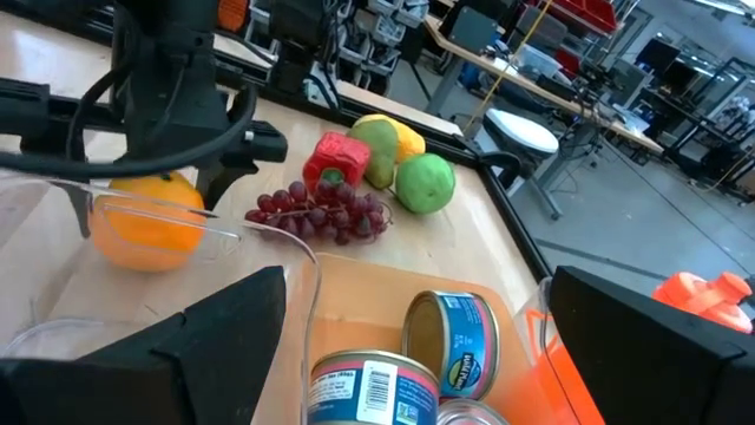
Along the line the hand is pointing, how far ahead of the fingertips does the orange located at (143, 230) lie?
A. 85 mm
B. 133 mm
B
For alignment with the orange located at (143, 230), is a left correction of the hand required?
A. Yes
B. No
A
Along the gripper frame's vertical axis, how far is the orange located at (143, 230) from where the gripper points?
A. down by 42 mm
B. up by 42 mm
A
